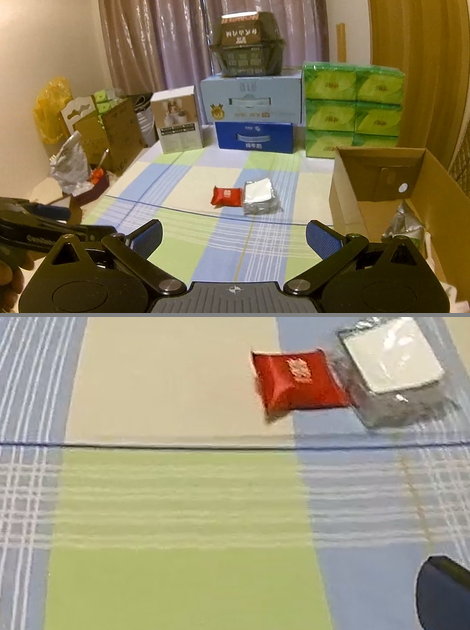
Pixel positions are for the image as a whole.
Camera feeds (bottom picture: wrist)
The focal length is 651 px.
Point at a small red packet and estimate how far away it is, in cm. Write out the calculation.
Location: (296, 385)
Endpoints: (296, 352), (306, 409)
Size in pixels = √((306 - 296)² + (409 - 352)²) = 58 px
True size ≈ 3.8 cm
Depth = focal length × true size / size in pixels = 651 × 3.8 / 58 = 42.7 cm
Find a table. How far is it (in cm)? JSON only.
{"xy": [55, 370], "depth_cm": 44.1}
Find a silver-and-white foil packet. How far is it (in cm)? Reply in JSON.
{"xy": [395, 366], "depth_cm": 41.7}
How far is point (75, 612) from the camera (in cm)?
31.2
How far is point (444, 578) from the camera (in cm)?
12.3
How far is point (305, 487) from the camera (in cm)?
38.2
